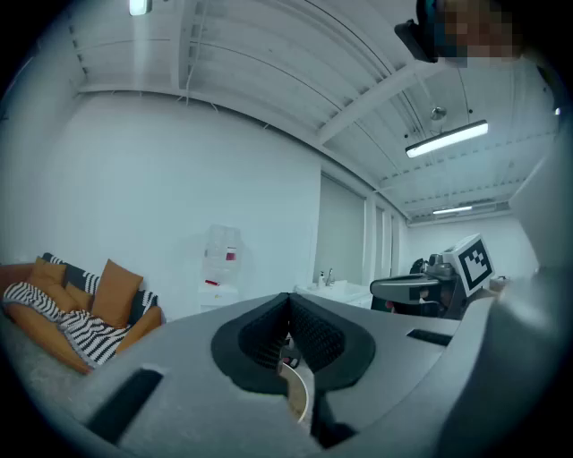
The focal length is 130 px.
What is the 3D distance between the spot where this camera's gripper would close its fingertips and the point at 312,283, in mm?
1671

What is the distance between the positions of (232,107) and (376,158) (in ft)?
7.805

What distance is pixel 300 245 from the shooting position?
1588 mm

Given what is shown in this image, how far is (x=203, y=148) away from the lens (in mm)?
1142

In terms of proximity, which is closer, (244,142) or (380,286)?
(380,286)

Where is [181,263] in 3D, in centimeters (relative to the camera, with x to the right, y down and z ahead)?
(-91.2, 31.2, 97.2)

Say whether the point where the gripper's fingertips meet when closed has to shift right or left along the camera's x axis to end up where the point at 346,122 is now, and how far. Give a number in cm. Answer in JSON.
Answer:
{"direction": "right", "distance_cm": 69.1}

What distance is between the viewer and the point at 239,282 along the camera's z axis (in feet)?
3.945

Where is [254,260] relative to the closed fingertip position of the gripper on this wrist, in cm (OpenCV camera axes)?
(-32.9, 28.0, 119.3)

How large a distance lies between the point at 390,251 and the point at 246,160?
3.952 metres

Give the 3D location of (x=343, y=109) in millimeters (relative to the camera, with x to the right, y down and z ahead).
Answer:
(696, -1461, 1278)

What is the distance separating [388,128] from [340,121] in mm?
729

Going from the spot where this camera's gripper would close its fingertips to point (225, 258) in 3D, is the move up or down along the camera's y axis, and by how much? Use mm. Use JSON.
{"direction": "down", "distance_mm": 180}

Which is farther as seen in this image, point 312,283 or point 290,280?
point 312,283

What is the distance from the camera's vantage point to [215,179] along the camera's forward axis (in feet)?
3.900

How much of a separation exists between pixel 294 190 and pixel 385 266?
319.2cm

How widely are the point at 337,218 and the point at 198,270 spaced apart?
2.133m

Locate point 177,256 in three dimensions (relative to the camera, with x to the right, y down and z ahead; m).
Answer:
(-0.940, 0.249, 0.963)

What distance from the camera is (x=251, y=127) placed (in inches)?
56.26

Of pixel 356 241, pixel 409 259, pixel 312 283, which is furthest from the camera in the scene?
pixel 409 259

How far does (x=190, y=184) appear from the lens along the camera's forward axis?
1.067 meters

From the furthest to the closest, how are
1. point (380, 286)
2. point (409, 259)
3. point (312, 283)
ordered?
1. point (409, 259)
2. point (312, 283)
3. point (380, 286)

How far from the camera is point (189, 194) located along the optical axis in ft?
3.475

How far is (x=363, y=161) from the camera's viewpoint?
2.150 meters

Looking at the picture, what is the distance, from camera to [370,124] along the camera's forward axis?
4.533 ft

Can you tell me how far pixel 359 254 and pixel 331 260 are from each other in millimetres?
889

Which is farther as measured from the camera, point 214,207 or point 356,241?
point 356,241
